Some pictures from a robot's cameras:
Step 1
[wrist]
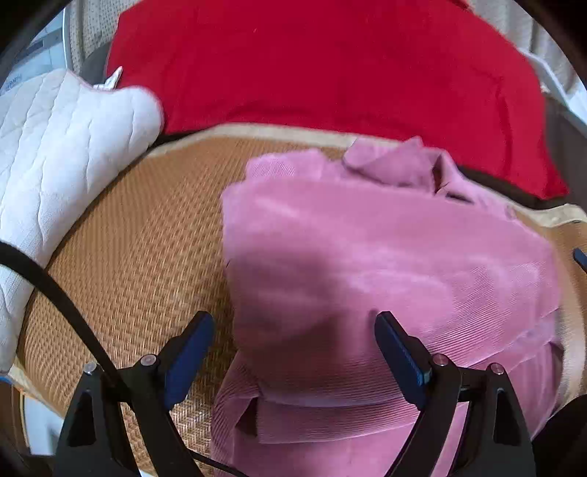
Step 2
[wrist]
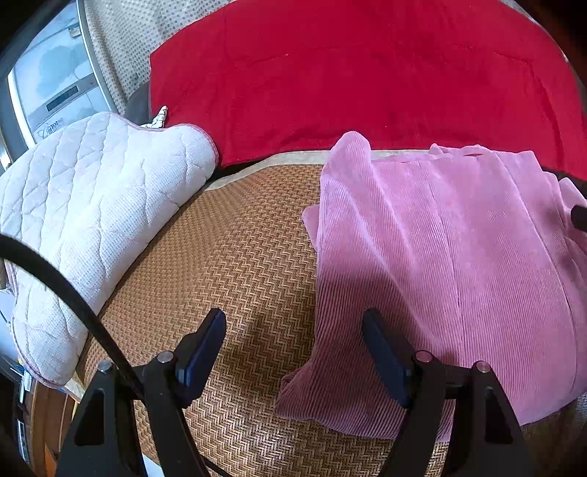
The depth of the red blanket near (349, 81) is thirty-three centimetres.
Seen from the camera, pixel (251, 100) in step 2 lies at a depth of forty centimetres.
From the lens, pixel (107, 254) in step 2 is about twenty-six centimetres away.
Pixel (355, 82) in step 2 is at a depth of thirty-three centimetres.
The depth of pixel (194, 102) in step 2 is forty-three centimetres.
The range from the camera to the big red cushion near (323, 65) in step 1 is thirty-three centimetres.
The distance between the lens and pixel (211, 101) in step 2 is forty-two centimetres.
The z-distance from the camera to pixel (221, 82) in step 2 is thirty-nine centimetres.
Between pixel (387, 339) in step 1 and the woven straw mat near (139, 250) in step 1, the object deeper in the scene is the woven straw mat near (139, 250) in step 1.
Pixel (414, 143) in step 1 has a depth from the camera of twenty-six centimetres.
